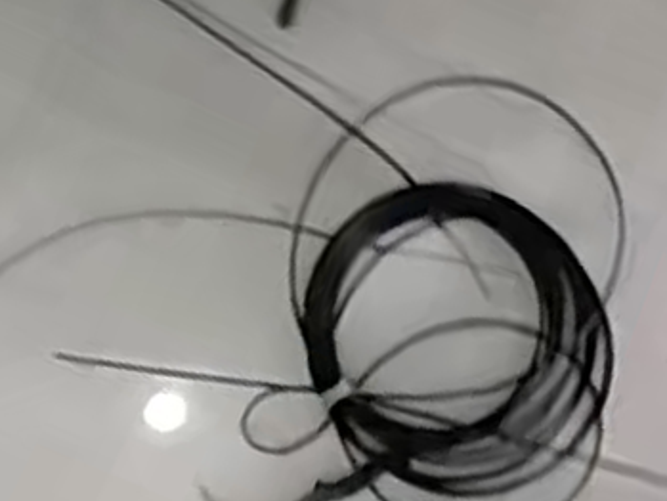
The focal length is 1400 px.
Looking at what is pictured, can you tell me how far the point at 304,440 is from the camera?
1338 mm

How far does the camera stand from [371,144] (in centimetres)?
138.1

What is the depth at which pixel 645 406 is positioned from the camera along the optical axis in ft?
4.30

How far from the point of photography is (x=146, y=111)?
4.616ft

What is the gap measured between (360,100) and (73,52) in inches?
11.27

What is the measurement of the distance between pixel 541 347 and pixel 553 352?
0.01 m

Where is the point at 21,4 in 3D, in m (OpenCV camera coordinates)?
(-0.305, -0.243, 1.411)

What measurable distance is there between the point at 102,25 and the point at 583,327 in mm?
562

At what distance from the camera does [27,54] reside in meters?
1.41

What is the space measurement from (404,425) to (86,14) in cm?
51.4

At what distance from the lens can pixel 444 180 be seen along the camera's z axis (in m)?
1.37

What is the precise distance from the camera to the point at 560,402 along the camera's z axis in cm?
132.7

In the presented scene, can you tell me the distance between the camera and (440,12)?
1381mm

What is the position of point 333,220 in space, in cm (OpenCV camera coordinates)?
(0.1, -2.9, 137.8)

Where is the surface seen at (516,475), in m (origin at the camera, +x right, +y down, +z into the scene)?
(0.171, 0.209, 1.309)

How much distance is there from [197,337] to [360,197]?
20.4 centimetres

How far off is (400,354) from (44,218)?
39.3 centimetres

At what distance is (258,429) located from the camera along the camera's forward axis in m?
1.35
